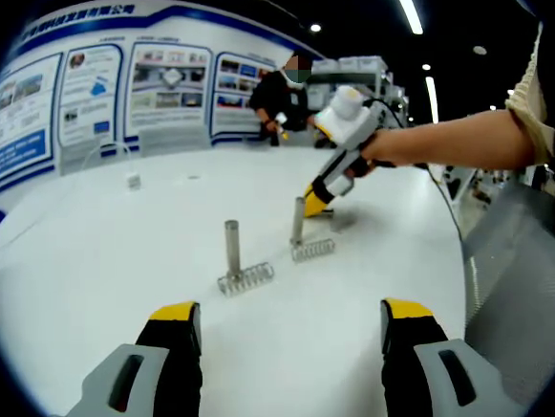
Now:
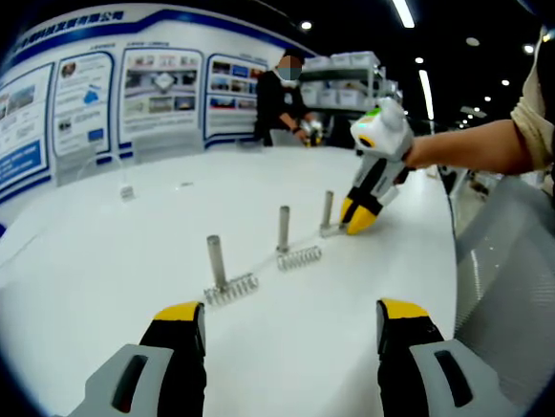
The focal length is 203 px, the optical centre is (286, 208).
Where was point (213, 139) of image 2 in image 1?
[219, 137]
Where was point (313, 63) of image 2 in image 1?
[321, 66]
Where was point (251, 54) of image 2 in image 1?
[260, 54]
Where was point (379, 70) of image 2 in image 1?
[387, 75]
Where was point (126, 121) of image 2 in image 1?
[132, 115]
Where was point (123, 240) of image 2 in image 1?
[130, 227]
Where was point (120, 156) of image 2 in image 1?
[127, 147]
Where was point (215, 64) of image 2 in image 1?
[224, 62]
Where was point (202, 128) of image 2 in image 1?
[209, 126]
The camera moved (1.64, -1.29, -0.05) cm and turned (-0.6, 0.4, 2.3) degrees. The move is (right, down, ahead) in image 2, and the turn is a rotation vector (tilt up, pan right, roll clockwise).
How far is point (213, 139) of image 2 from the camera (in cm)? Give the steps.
In image 1: (219, 137)
Lens distortion: too large to triangulate
Depth: about 215.0 cm
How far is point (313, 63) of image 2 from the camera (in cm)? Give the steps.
In image 1: (321, 66)
Lens distortion: too large to triangulate
Depth: about 226.4 cm
